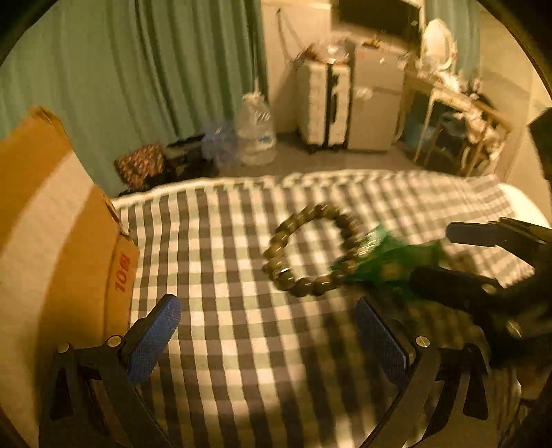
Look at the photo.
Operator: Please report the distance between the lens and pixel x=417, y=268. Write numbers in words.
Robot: nine centimetres
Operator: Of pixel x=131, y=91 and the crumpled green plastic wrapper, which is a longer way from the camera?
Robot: pixel x=131, y=91
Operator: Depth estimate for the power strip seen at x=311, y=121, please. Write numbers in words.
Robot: not in frame
